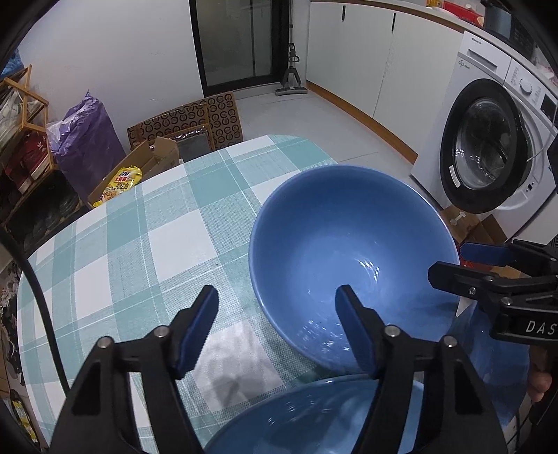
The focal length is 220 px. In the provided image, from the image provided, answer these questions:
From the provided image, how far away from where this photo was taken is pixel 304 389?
90 mm

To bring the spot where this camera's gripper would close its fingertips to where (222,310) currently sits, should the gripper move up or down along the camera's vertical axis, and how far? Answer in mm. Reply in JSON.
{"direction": "down", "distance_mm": 43}

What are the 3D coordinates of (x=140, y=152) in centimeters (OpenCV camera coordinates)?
(-49.4, -28.5, 62.0)

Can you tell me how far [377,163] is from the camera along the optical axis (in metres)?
1.006

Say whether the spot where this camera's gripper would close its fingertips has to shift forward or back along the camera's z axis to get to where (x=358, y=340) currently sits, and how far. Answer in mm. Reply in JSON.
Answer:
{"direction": "back", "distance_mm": 52}

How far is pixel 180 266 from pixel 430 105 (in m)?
1.177

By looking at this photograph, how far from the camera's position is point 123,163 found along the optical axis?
56.8cm

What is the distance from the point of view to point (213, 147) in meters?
0.854

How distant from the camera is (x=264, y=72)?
1353mm

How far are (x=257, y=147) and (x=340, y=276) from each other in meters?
0.242

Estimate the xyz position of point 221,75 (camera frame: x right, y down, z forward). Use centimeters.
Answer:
(-41.4, -114.7, 122.9)

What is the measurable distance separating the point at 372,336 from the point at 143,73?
0.976 m

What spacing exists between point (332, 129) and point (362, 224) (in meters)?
1.178

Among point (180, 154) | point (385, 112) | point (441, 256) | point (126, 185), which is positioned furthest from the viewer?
point (385, 112)

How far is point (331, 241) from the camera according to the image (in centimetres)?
21.6

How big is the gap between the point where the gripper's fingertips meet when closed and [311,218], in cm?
9.0

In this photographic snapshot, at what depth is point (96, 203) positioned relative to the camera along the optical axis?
0.476 metres

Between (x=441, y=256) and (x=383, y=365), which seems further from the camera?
(x=441, y=256)

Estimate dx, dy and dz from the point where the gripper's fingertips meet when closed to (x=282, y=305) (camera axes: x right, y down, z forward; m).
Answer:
(0.004, 0.018, 0.017)

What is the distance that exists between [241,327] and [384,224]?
0.173 meters

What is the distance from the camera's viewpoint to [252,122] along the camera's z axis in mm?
1210

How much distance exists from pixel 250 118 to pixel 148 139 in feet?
2.386

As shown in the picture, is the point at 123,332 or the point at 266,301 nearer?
the point at 266,301

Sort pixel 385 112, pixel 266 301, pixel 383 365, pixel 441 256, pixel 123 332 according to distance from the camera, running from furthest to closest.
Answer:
pixel 385 112 > pixel 123 332 > pixel 441 256 > pixel 266 301 > pixel 383 365

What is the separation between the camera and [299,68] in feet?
4.501

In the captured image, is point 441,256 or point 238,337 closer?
point 441,256

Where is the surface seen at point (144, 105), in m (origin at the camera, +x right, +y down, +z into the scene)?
(-0.551, -0.521, 0.643)
